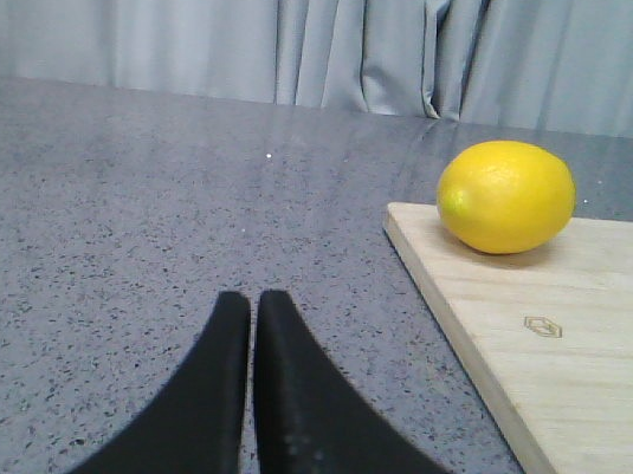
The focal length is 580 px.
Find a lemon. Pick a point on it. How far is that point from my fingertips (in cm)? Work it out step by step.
Where the fingertips would meet: at (253, 332), depth ≈ 11.6 cm
Lemon: at (505, 196), depth ≈ 30.9 cm
Forward = object depth - fingertip depth = 30.9 - 11.6 = 19.3 cm
Right of the fingertips ≈ 13.2 cm
Down from the fingertips ≈ -1.7 cm
Distance = sqrt(forward^2 + right^2 + down^2) = sqrt(19.3^2 + 13.2^2 + (-1.7)^2) = 23.4 cm
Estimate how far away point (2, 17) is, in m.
0.664
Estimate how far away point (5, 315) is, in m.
0.270
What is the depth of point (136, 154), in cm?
49.0
